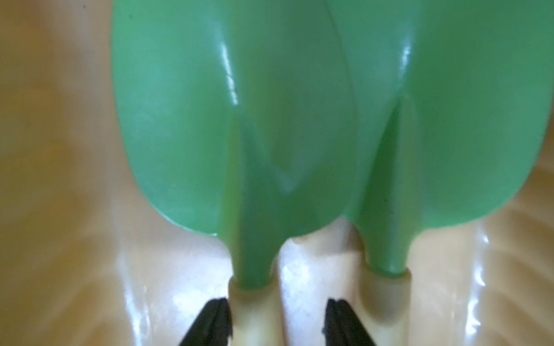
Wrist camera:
Tell me the distance from the viewpoint to the spot at pixel column 505, row 324. (Unit: cm) Roughly is fine.

11 centimetres.

Distance from camera to the spot at pixel column 530, row 200: does it exceed 4.3 centimetres? Reply YES or NO.

YES.

How far does the spot at pixel column 168, row 277 lie from the point of view of this shot? (Unit: cm) Roughly is fine.

12 centimetres.

Please tell me the depth of the spot at pixel column 548, row 49 as seen from the camera. (Unit: cm) Roughly is fine.

8 centimetres.

